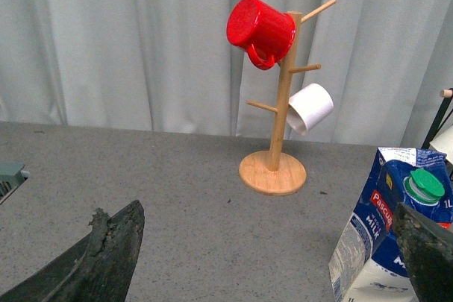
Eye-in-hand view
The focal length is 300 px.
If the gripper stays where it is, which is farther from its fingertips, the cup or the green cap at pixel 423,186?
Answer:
The cup.
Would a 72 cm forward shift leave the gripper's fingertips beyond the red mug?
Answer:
Yes.
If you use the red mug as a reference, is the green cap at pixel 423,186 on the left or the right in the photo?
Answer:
Right.
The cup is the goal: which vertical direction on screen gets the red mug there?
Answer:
Down.
